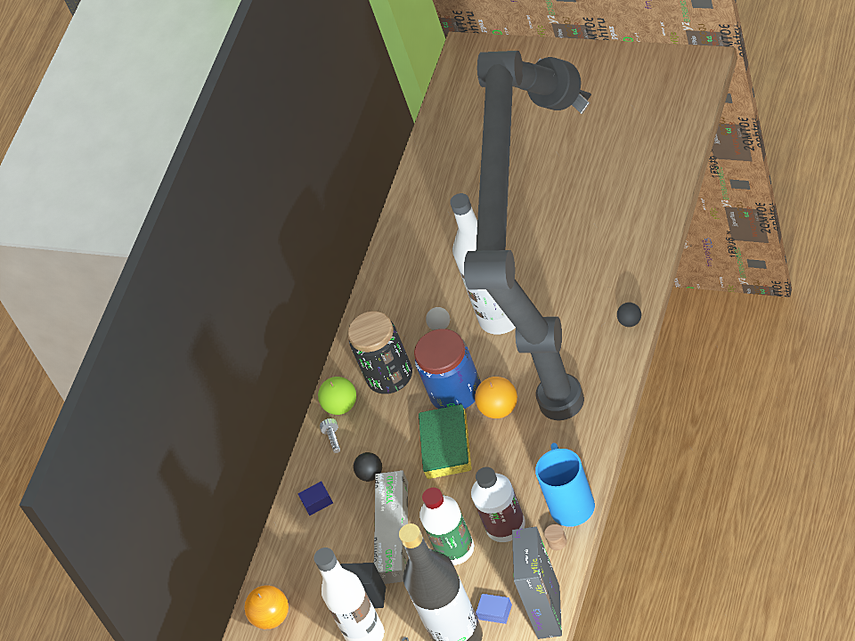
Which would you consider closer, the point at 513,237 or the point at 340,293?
the point at 513,237

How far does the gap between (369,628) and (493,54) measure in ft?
2.989

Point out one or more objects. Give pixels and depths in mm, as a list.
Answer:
- ball [367,466]: 3691 mm
- box [390,525]: 3622 mm

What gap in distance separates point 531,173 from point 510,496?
0.720 metres

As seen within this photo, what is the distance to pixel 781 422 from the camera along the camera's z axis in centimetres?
448.2

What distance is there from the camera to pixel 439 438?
12.166 feet

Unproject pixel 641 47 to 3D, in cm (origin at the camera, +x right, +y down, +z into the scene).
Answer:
(37.7, -48.1, 413.9)

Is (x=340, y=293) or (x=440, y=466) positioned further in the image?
(x=340, y=293)

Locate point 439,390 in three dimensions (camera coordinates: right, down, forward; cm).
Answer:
(1.9, 11.0, 371.4)

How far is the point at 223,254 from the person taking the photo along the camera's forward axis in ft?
12.576

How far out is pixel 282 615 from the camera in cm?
357.6

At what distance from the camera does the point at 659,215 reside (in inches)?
153.77

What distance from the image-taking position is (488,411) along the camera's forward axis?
370.3cm

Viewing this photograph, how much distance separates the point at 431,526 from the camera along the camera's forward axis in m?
3.515

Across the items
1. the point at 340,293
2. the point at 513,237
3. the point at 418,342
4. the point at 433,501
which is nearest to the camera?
the point at 433,501

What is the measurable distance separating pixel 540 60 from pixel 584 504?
0.750 metres

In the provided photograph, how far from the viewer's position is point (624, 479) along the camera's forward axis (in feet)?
14.730

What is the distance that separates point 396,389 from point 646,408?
905 millimetres
